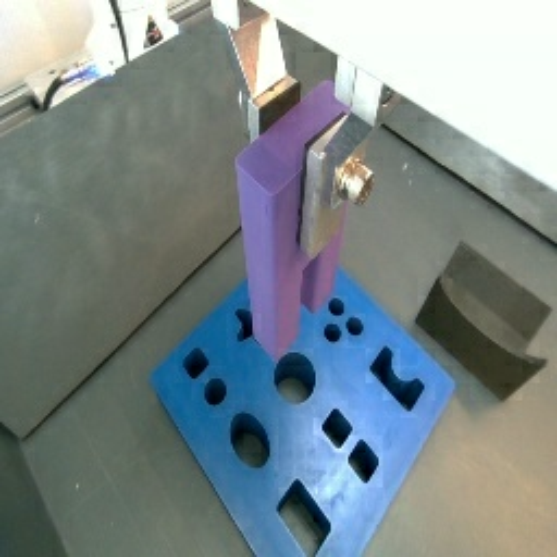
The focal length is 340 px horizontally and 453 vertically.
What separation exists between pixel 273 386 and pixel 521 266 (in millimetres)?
395

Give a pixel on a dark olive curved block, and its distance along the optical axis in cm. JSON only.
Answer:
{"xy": [486, 316], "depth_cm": 44.4}

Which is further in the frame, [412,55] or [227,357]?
[227,357]

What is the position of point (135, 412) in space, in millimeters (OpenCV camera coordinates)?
(-156, 113, 390)

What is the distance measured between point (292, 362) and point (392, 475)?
0.131 metres

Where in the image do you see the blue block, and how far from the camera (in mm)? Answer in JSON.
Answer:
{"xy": [303, 414], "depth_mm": 341}

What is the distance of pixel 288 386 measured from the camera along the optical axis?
1.320 feet

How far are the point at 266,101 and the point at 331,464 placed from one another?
10.53 inches

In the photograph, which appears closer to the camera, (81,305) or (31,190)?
(31,190)

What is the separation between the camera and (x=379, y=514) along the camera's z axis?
302 mm

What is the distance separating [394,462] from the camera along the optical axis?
321 millimetres

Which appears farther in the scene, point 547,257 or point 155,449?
point 547,257

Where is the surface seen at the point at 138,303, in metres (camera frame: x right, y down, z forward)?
(-0.165, 0.021, 0.420)

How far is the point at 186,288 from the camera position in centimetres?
46.4

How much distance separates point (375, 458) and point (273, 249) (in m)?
0.253

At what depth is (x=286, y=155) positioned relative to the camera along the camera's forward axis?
5.08 inches

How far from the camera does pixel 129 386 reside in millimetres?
403

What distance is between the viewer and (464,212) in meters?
0.533

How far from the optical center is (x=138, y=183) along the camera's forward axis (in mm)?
361
